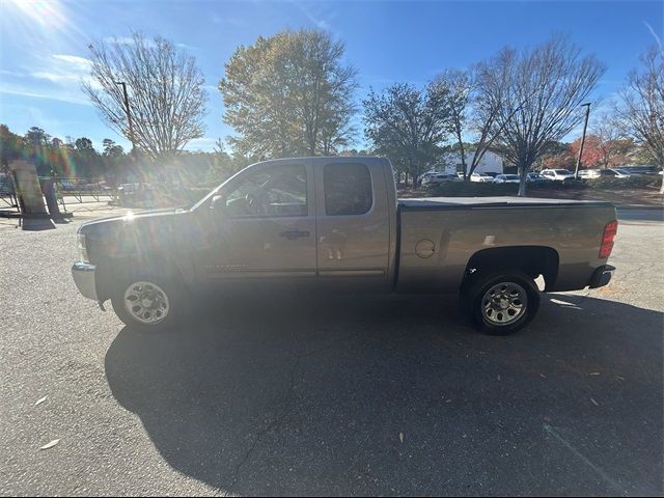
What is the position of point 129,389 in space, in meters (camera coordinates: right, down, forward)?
(-1.77, 1.22, 2.72)

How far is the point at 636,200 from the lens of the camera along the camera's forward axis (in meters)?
21.3

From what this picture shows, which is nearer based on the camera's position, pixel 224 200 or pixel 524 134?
pixel 224 200

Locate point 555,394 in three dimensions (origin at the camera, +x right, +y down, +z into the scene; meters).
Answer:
(1.84, 1.20, 2.57)

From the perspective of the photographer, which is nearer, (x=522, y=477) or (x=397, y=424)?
(x=522, y=477)

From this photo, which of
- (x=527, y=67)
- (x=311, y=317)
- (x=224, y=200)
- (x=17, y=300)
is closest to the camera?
(x=224, y=200)

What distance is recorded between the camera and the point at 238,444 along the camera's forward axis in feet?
7.01

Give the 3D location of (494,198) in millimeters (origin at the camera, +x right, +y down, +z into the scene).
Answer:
(2288, -709, 4406)

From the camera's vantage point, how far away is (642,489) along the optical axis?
1795 millimetres

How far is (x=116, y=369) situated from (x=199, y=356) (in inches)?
29.3

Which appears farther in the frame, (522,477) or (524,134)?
(524,134)

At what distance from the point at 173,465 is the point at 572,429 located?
8.94 ft

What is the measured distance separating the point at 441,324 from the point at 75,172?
78900 millimetres

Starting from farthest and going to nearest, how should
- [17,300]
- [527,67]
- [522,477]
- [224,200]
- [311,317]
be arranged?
[527,67] → [17,300] → [311,317] → [224,200] → [522,477]

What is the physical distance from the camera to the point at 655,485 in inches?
71.7

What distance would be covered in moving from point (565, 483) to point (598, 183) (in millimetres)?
35061

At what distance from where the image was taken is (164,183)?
2589cm

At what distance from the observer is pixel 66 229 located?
458 inches

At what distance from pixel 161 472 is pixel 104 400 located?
1045mm

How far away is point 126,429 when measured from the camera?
2283 mm

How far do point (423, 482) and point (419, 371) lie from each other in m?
1.08

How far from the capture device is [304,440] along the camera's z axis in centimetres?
216

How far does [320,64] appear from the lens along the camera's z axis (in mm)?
22891
